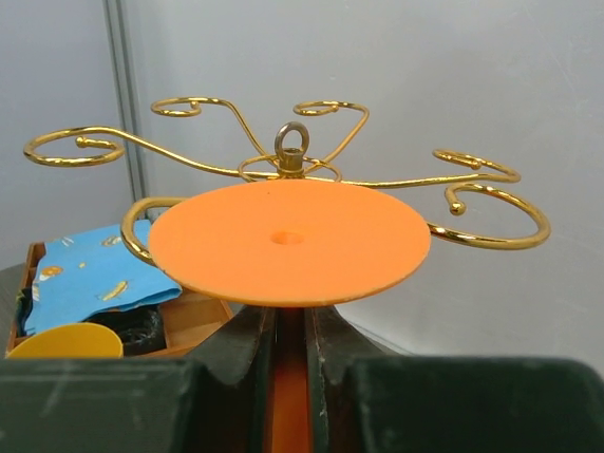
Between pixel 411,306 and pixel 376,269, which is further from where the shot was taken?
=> pixel 411,306
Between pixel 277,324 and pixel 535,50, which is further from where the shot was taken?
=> pixel 535,50
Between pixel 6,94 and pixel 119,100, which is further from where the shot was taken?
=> pixel 119,100
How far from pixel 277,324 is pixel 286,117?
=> about 0.522m
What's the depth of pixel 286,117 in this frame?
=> about 0.599m
